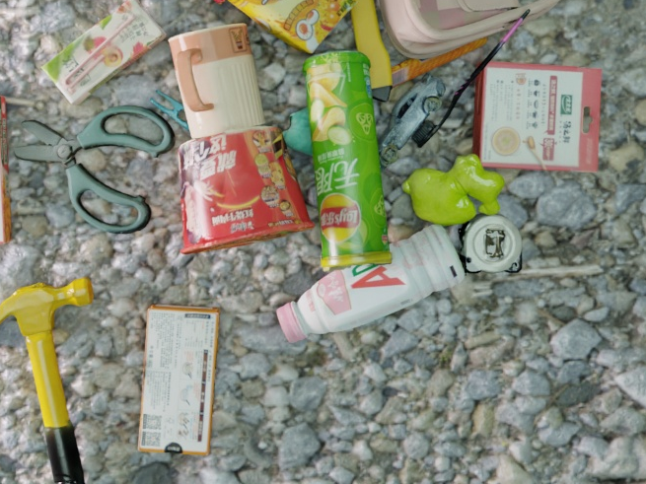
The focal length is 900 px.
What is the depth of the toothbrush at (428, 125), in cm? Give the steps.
Edge pixels: (528, 15), (412, 141)
Physical size parallel to the image plane ≈ 17.9 cm
Apparent size = √((528 - 412)² + (141 - 15)²) = 171 px
Distance = focal length × physical size / apparent size = 900 × 17.9 / 171 = 94.2 cm
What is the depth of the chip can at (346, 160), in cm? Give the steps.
Edge pixels: (332, 50), (356, 265)
Physical size parallel to the image plane ≈ 21.8 cm
Apparent size = √((356 - 332)² + (265 - 50)²) = 216 px
Distance = focal length × physical size / apparent size = 900 × 21.8 / 216 = 90.8 cm
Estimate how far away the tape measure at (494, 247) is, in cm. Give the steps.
Edge pixels: (460, 243), (522, 243)
Physical size parallel to the image plane ≈ 6.6 cm
Apparent size = 522 - 460 = 62 px
Distance = focal length × physical size / apparent size = 900 × 6.6 / 62 = 95.8 cm
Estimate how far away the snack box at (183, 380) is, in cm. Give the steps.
Edge pixels: (183, 306), (173, 453)
Physical size parallel to the image plane ≈ 15.7 cm
Apparent size = √((183 - 173)² + (453 - 306)²) = 147 px
Distance = focal length × physical size / apparent size = 900 × 15.7 / 147 = 96.1 cm
